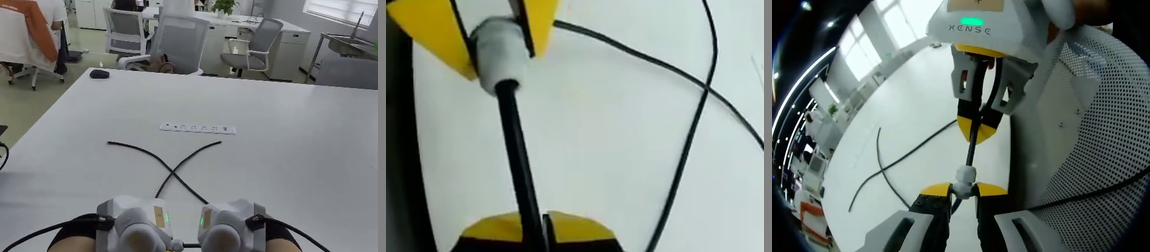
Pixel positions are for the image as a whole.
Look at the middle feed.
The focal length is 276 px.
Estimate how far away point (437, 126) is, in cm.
18.7
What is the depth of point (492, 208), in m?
0.180
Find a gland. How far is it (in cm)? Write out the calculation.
Pixel: (497, 52)
Edges: (475, 61), (526, 47)
Span in the image = √((526 − 475)² + (61 − 47)²) = 53 px
Real span ≈ 1.9 cm
Depth = focal length × real span / span in the image = 276 × 1.9 / 53 = 9.9 cm
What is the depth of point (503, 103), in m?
0.093
